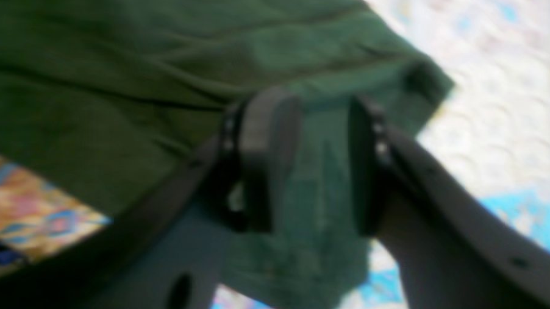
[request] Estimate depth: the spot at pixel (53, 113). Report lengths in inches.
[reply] around 7.5 inches
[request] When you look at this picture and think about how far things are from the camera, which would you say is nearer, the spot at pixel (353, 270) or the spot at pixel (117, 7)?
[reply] the spot at pixel (117, 7)
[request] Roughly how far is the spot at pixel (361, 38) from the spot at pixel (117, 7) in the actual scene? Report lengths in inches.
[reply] around 5.3 inches
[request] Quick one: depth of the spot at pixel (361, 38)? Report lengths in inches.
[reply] around 7.3 inches
